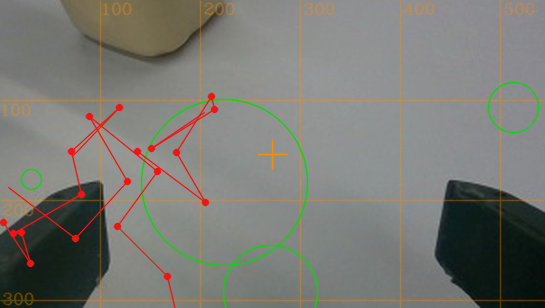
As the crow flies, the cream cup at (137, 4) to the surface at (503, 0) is 21.7 centimeters.
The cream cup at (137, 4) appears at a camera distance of 19.1 centimeters.
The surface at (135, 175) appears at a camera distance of 17.5 centimeters.
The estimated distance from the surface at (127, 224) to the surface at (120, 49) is 12.5 centimeters.
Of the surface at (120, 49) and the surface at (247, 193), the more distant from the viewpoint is the surface at (120, 49).
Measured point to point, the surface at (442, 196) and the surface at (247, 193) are 8.3 centimeters apart.
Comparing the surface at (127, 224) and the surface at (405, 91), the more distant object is the surface at (405, 91).
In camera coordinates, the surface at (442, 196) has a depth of 16.8 centimeters.
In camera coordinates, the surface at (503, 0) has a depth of 25.1 centimeters.
